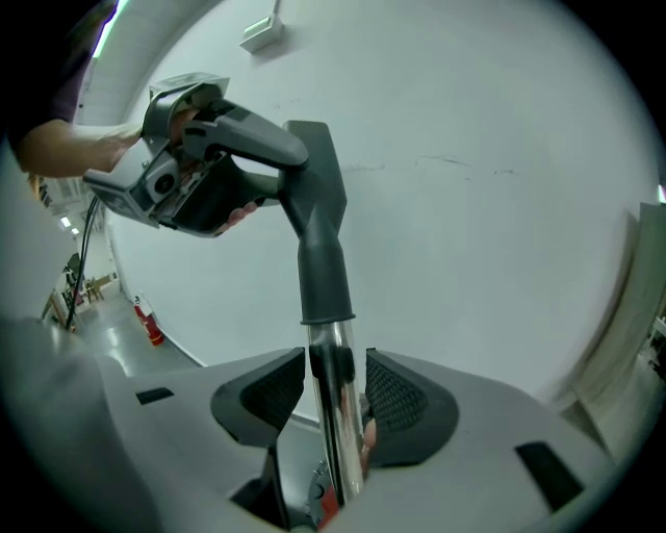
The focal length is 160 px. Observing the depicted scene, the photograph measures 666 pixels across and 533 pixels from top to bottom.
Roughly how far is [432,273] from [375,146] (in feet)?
0.72

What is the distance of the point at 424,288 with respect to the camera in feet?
0.80

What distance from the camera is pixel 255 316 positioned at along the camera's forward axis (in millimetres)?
349

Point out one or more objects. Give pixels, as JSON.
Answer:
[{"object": "chrome wand", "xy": [338, 407]}]

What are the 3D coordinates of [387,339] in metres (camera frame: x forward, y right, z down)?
(0.284, 0.106, 0.145)

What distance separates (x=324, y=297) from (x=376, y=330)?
9.05 inches

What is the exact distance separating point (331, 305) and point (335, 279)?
0.02m

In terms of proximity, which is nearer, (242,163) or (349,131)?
(349,131)

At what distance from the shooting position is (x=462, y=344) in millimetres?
241

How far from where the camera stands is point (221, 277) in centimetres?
35.8

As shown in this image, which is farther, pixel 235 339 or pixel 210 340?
pixel 210 340

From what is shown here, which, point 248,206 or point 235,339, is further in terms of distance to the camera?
point 235,339

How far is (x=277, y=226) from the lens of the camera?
281 mm

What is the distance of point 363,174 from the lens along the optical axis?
220 millimetres

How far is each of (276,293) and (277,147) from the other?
27.0 cm

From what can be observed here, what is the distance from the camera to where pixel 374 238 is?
0.25 meters

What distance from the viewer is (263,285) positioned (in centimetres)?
32.0

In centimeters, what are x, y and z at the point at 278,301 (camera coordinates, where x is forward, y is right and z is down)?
(31.8, -11.7, 7.4)
